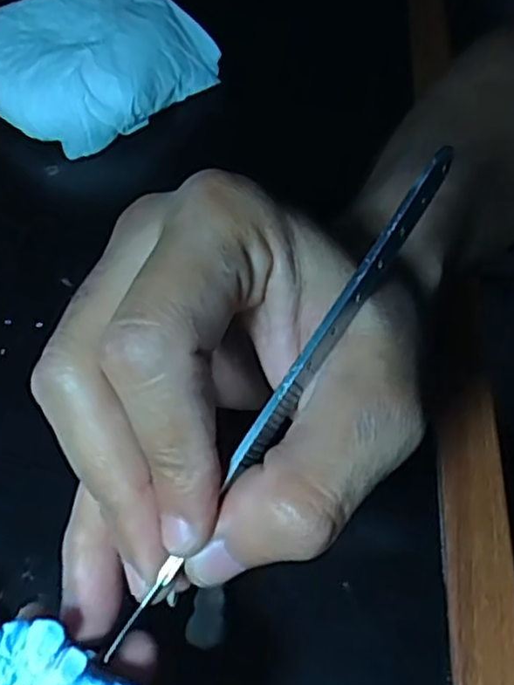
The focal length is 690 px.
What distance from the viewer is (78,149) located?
1.204ft

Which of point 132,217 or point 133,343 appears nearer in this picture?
point 133,343

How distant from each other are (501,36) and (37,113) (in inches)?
9.30

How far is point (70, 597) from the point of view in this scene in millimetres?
167

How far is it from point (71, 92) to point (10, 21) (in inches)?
3.15

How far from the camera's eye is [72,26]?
1.257 feet

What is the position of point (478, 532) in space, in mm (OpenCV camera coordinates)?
(80, 68, 257)

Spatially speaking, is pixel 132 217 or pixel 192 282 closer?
pixel 192 282

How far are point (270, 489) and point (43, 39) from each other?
326 millimetres

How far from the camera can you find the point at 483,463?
0.894 feet

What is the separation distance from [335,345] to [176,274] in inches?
1.83

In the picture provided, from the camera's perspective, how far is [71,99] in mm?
350

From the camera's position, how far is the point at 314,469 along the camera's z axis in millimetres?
154

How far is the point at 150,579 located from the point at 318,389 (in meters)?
0.057

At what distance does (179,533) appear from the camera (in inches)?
6.03

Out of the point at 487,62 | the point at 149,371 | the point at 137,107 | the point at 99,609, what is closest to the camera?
the point at 149,371

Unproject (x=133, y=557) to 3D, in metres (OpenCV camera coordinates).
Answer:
(-0.028, 0.047, 0.160)

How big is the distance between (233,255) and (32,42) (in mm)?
290

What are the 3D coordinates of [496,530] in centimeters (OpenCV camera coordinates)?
(8.6, 6.7, 25.7)

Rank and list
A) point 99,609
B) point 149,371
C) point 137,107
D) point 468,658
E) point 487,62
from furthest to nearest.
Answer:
point 137,107 > point 487,62 > point 468,658 > point 99,609 > point 149,371

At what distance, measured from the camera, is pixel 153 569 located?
0.523 feet

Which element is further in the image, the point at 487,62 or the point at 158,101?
the point at 158,101

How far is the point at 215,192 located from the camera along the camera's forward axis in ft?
0.523
